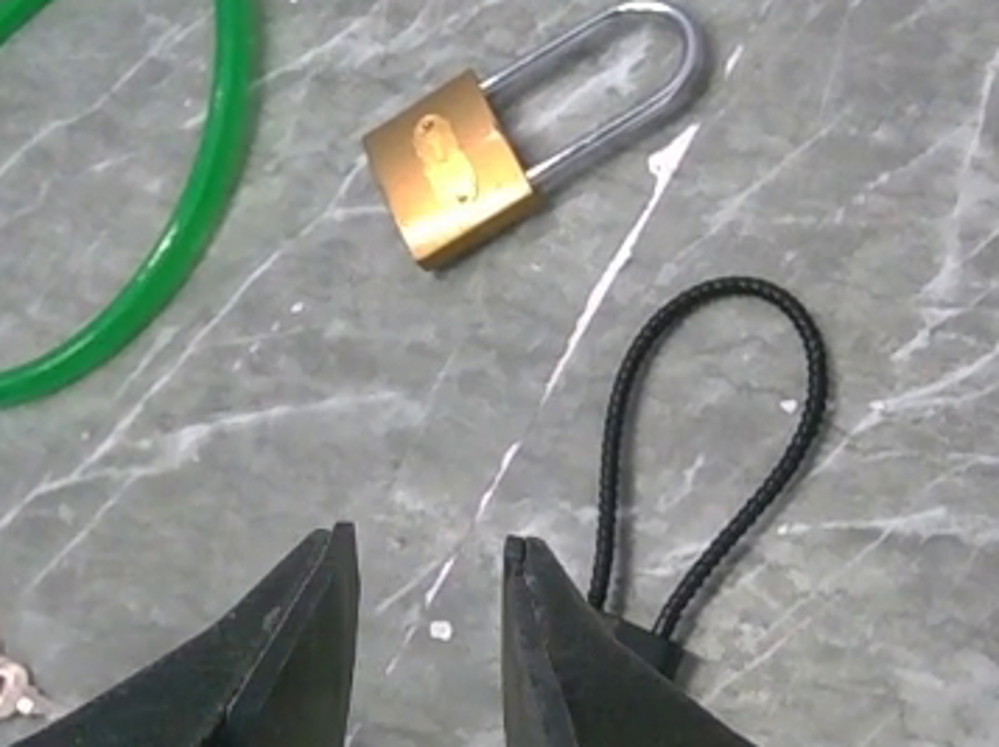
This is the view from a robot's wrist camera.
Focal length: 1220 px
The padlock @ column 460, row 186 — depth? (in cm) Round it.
39
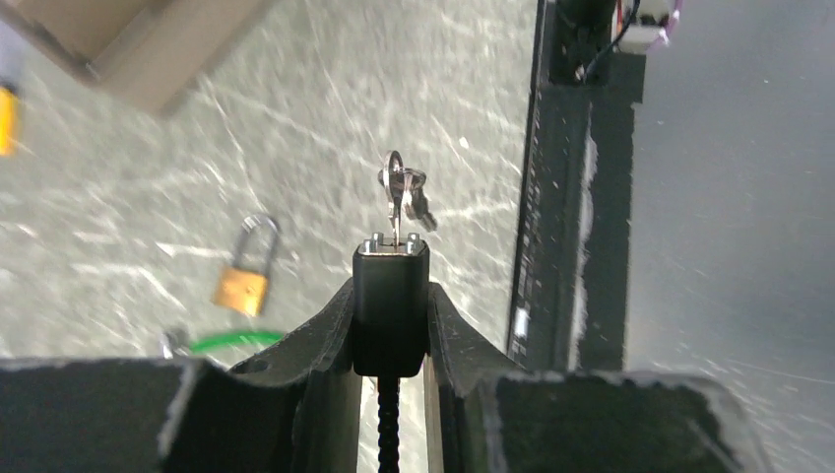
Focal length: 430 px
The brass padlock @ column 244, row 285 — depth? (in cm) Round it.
49
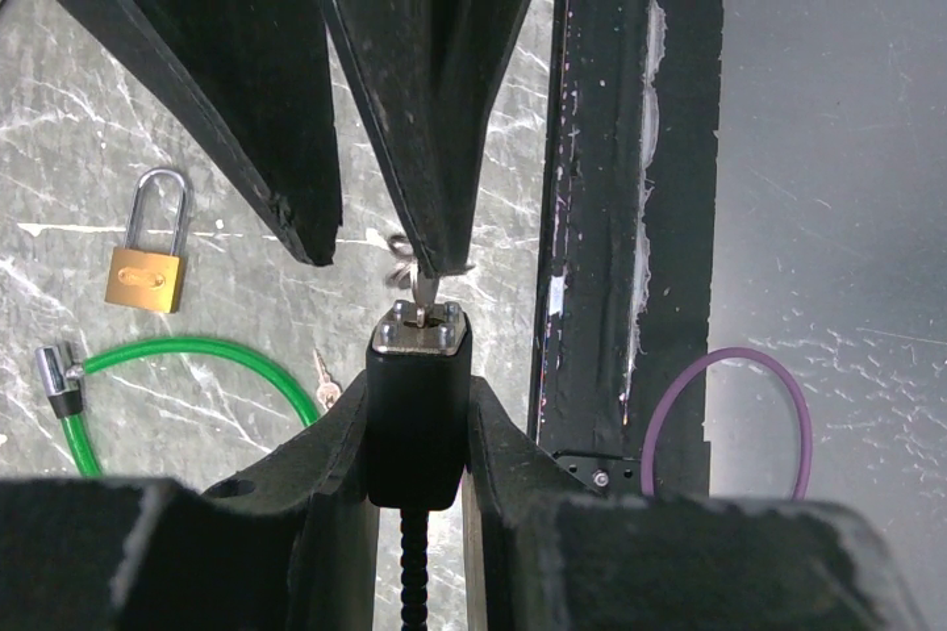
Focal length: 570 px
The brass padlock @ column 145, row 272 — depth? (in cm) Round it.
44
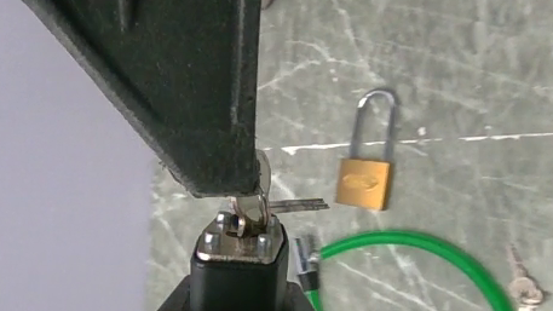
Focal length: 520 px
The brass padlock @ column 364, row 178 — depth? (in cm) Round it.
50
